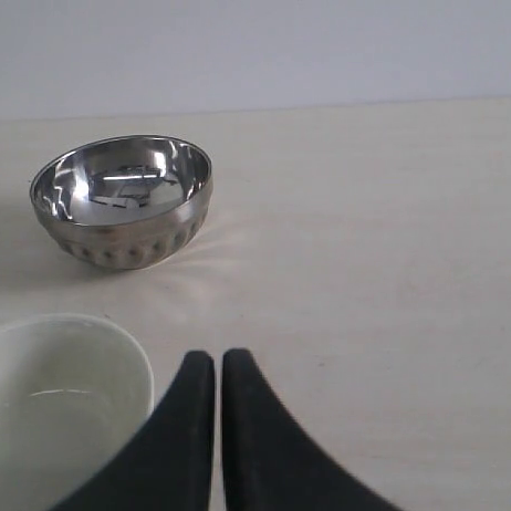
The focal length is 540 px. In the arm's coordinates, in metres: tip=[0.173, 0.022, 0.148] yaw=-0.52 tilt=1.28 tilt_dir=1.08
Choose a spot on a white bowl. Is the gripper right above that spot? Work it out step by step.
White bowl: pixel (14, 420)
Going straight down, the gripper lands: below the picture
Gap right in the picture: about -0.127 m
Gap up in the picture: about 0.111 m
Picture right, in the arm's axes = (cos(yaw), sin(yaw)) = (cos(-0.52), sin(-0.52)) = (0.868, -0.497)
Picture up, in the arm's axes = (-sin(yaw), cos(yaw)) = (0.497, 0.868)
Move = gap right * picture right + gap up * picture up = -0.127 * (0.868, -0.497) + 0.111 * (0.497, 0.868) = (-0.055, 0.159) m
New position = tip + move = (0.173, 0.022) + (-0.055, 0.159) = (0.118, 0.181) m
Distance to move = sqrt((-0.055)^2 + 0.159^2) = 0.168 m
Lined up (within 0.02 m)? 0.168 >= 0.02, so no
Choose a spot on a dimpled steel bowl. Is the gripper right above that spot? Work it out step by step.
Dimpled steel bowl: pixel (122, 199)
Going straight down, the gripper lands: below the picture
Gap right in the picture: about -0.088 m
Gap up in the picture: about 0.297 m
Picture right, in the arm's axes = (cos(yaw), sin(yaw)) = (cos(-0.52), sin(-0.52)) = (0.868, -0.497)
Picture up, in the arm's axes = (-sin(yaw), cos(yaw)) = (0.497, 0.868)
Move = gap right * picture right + gap up * picture up = -0.088 * (0.868, -0.497) + 0.297 * (0.497, 0.868) = (0.071, 0.302) m
New position = tip + move = (0.173, 0.022) + (0.071, 0.302) = (0.244, 0.324) m
Distance to move = sqrt(0.071^2 + 0.302^2) = 0.310 m
Lined up (within 0.02 m)? 0.310 >= 0.02, so no
